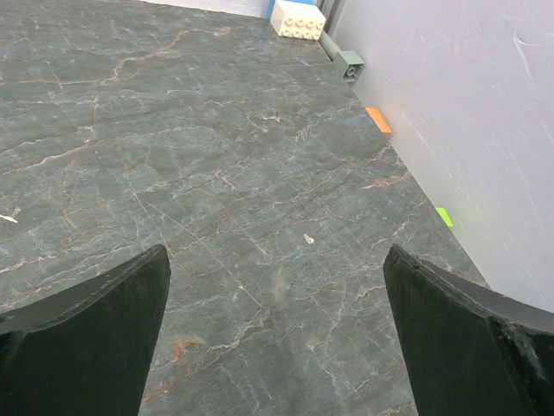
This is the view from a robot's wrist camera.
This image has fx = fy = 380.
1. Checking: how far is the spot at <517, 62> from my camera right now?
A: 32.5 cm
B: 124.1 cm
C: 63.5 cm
A: 32.5 cm
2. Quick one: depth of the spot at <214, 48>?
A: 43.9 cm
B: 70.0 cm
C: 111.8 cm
A: 43.9 cm
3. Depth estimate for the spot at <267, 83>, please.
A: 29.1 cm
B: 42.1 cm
B: 42.1 cm
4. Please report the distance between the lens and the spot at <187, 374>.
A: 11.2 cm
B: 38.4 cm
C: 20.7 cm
C: 20.7 cm
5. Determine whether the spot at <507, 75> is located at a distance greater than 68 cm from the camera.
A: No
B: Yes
A: No
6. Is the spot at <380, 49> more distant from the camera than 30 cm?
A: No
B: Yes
B: Yes
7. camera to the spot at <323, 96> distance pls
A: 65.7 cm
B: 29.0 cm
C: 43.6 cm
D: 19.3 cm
C: 43.6 cm
